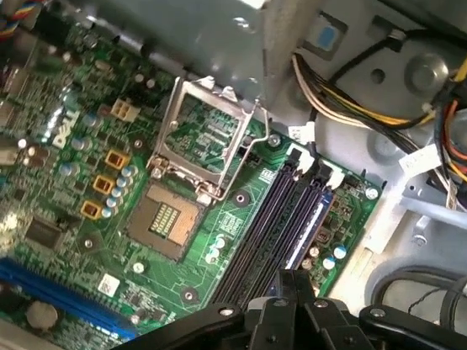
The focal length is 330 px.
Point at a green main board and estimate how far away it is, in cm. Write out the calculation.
Position in the image: (82, 85)
Endpoints: (5, 120), (234, 247)
Span in the image = sqrt((234 - 5)^2 + (247 - 120)^2) = 262 px
Physical span: about 16.7 cm
Distance = focal length * physical span / span in the image = 330 * 16.7 / 262 = 21.0 cm
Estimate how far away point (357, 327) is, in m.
0.10
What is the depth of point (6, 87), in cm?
20.7
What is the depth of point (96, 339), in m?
0.23
